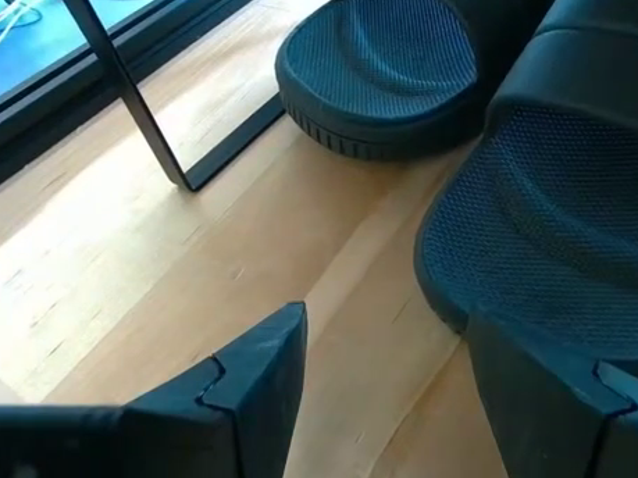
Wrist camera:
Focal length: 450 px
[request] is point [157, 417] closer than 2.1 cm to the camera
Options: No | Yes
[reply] No
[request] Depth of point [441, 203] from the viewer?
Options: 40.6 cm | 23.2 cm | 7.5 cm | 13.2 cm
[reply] 13.2 cm
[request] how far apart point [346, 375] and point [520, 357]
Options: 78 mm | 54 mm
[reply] 54 mm
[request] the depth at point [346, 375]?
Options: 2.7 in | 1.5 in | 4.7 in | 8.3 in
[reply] 4.7 in
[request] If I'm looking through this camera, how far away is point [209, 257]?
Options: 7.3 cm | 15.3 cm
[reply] 15.3 cm
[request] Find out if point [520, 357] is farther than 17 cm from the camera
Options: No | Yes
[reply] No
